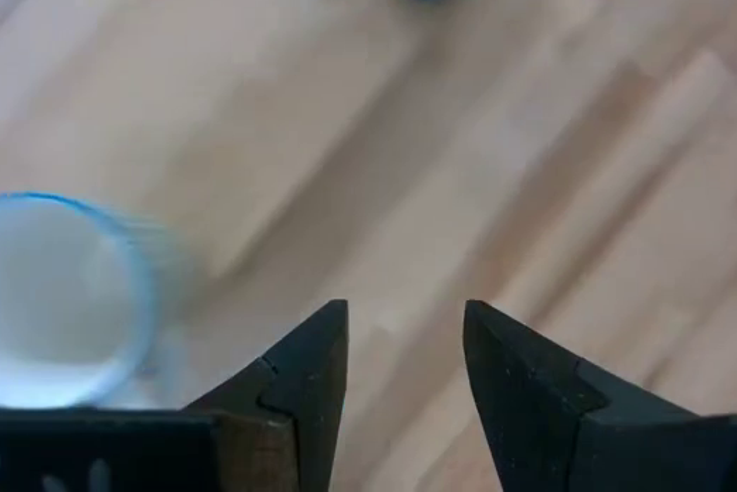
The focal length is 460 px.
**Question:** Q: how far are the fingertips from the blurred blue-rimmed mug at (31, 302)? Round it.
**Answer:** roughly 0.15 m

